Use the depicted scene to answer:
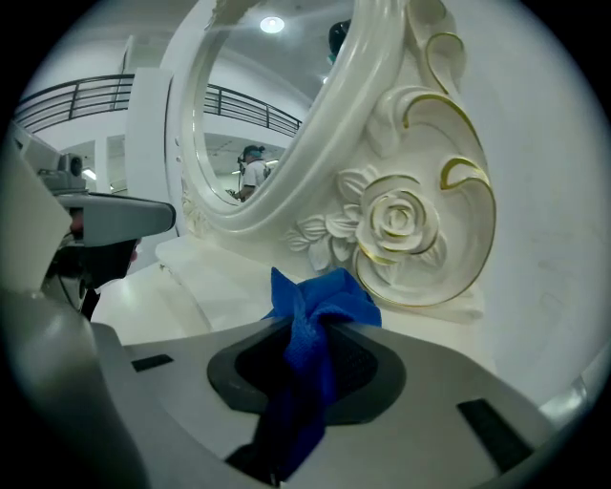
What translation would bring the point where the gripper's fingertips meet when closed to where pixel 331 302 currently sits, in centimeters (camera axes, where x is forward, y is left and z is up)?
(0.4, -2.5, 0.7)

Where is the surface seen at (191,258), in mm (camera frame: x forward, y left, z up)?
(236, 231, -27)

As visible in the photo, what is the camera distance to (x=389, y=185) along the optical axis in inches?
3.67

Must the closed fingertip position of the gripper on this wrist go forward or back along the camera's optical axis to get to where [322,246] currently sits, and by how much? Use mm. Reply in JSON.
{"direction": "forward", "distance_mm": 48}

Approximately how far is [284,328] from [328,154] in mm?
137

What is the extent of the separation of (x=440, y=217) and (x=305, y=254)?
139 mm

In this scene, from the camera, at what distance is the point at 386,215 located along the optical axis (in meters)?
0.097

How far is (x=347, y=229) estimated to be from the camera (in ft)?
0.428

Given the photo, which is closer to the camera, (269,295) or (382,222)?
(382,222)

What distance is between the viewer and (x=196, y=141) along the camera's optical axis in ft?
0.887

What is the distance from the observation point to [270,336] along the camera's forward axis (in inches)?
2.89

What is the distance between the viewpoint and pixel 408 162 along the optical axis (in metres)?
0.086

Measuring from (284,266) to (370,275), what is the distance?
0.390 feet

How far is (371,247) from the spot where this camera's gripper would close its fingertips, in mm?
78

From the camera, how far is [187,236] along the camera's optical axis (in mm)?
373

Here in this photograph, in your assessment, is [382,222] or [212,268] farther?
[212,268]

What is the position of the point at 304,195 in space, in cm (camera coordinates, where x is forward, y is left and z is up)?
(13.8, 0.5, 4.9)

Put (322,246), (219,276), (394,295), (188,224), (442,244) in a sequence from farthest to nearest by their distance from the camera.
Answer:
(188,224)
(219,276)
(322,246)
(394,295)
(442,244)

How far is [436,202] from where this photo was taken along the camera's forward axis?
0.081 metres

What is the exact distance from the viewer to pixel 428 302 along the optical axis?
102 mm

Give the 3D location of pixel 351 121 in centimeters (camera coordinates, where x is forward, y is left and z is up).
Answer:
(9.0, -3.3, 9.6)

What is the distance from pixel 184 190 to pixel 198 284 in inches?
13.61

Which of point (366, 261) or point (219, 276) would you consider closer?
point (366, 261)

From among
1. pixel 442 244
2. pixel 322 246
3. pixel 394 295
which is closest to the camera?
pixel 442 244

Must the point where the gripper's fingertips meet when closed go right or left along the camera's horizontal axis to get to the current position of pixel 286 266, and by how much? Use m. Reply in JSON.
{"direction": "left", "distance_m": 0.024}

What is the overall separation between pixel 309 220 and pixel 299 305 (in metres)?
0.088
